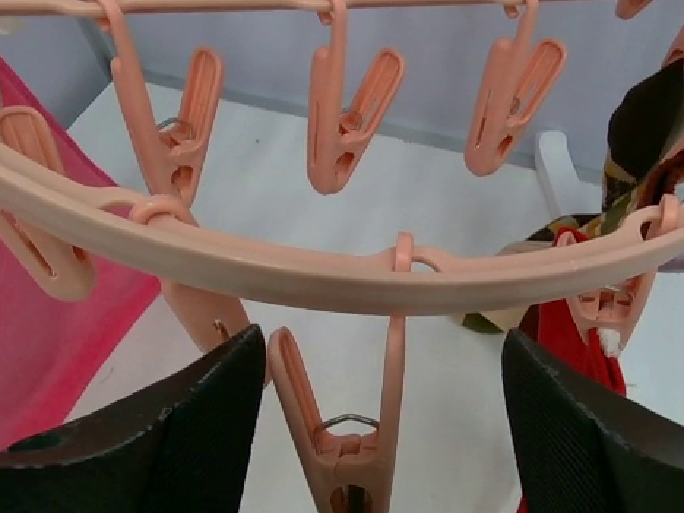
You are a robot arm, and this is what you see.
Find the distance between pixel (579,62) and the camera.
49.5 cm.
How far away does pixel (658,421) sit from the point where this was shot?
8.5 cm.
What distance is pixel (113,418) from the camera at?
9.0 cm.
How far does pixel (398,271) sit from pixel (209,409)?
4.5 cm.
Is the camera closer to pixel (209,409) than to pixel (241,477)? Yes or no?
Yes.
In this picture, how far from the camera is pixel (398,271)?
11.5 cm.
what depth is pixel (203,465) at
10.4 cm.
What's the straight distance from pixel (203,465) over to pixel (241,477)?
2.7 cm.
